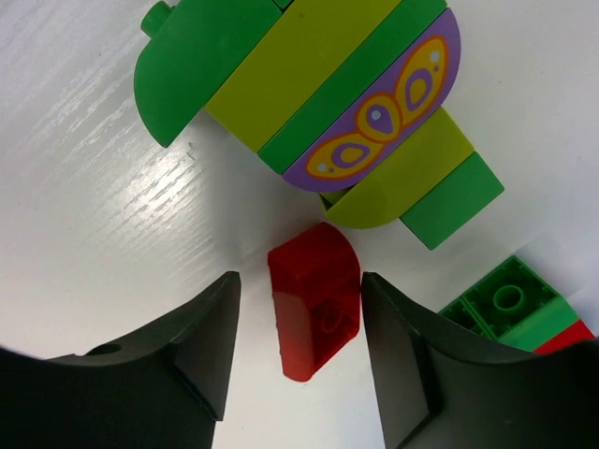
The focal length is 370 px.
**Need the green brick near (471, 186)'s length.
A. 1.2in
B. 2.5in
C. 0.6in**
A

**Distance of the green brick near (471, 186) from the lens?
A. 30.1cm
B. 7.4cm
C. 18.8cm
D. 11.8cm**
D

